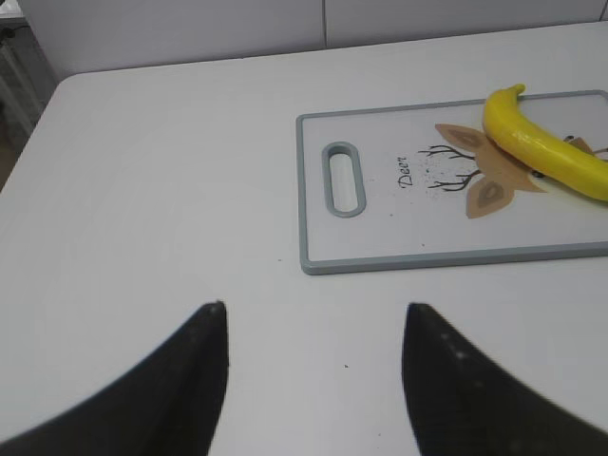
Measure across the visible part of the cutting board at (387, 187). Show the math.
Real span ≈ 24.7 cm
Opposite edges: (299, 193), (546, 177)
Apparent span = √((546 - 299)² + (193 - 177)²) = 248 px
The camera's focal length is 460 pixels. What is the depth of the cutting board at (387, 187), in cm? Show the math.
Distance = focal length × real span / apparent span = 460 × 24.7 / 248 = 45.8 cm
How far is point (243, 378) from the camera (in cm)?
35.6
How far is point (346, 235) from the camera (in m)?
0.437
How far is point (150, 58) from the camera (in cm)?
67.4
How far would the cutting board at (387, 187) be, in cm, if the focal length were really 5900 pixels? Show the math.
Distance = focal length × real span / apparent span = 5900 × 24.7 / 248 = 587.6 cm
